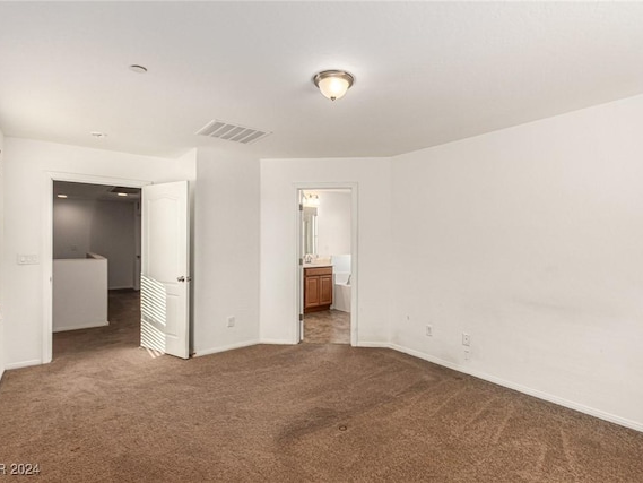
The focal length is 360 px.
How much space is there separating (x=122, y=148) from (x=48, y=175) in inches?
31.4

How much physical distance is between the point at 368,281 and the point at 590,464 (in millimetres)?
2784

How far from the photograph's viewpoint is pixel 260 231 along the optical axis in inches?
188

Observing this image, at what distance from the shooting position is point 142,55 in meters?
2.11

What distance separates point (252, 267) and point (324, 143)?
6.15ft

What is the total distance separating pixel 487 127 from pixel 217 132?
2611mm

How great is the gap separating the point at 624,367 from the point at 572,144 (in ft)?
5.80

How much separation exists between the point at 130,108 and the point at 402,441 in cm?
326

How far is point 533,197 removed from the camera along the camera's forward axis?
3.09 meters

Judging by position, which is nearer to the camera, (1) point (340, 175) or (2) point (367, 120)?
(2) point (367, 120)

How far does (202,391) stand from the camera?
10.6 ft

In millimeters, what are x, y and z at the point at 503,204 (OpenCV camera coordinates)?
(1745, -357, 3333)

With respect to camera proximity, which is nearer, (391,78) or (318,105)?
(391,78)

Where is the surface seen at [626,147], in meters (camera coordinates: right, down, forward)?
(2.27, -0.70, 2.55)

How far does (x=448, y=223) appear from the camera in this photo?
385 cm

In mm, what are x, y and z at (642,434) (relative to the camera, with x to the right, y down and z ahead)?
(2288, 1376, 2433)

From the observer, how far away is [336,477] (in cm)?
205

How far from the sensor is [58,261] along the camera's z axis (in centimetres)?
548

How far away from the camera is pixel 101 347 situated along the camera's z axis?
4.58 metres

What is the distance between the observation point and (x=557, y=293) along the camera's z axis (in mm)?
2931

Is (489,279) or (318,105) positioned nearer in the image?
(318,105)

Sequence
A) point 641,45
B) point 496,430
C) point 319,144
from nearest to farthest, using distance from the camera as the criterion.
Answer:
point 641,45 → point 496,430 → point 319,144

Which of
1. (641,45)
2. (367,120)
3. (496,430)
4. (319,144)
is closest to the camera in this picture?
(641,45)
